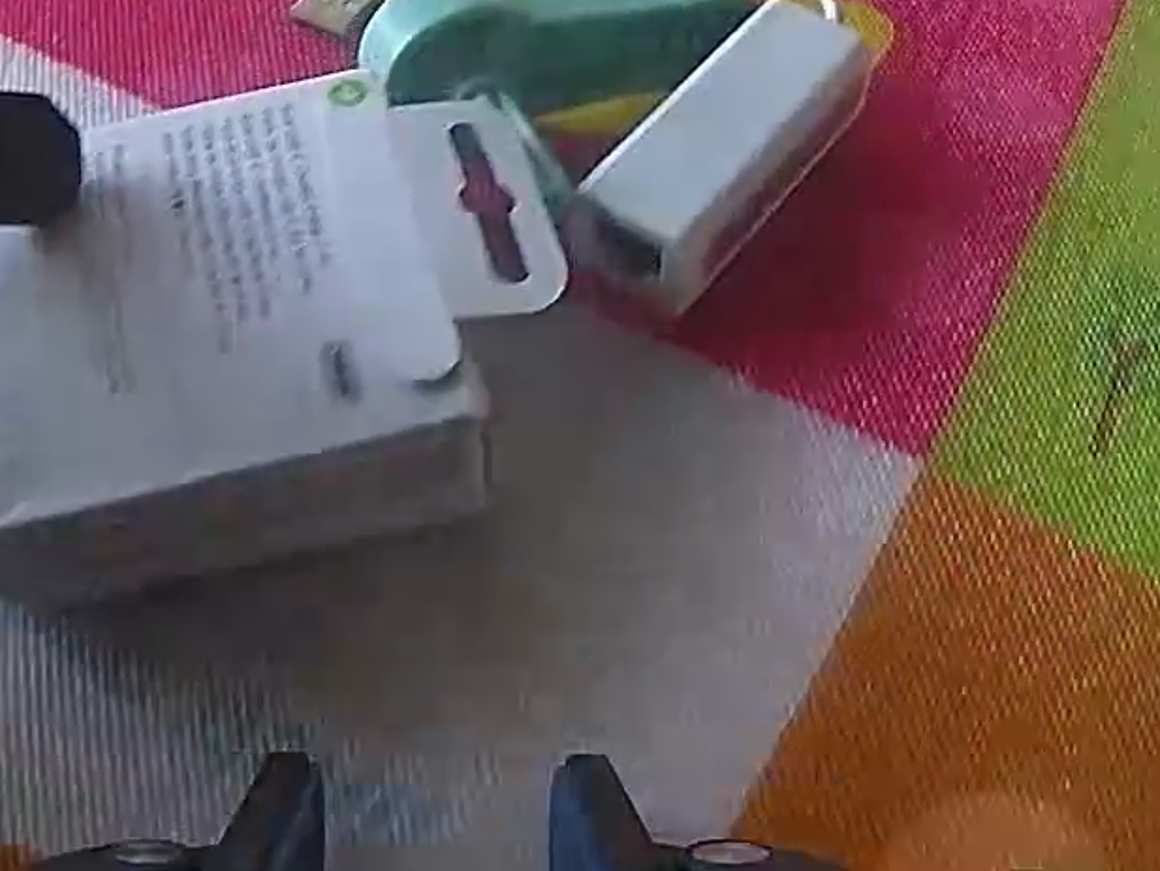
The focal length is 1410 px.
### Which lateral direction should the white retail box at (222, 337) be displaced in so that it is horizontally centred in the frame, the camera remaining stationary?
right

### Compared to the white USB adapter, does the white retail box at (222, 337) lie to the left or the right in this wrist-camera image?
left

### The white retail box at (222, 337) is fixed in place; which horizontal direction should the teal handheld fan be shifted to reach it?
left

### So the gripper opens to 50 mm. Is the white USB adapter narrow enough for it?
yes

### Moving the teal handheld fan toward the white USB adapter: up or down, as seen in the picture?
down

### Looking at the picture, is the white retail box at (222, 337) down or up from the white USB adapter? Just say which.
down

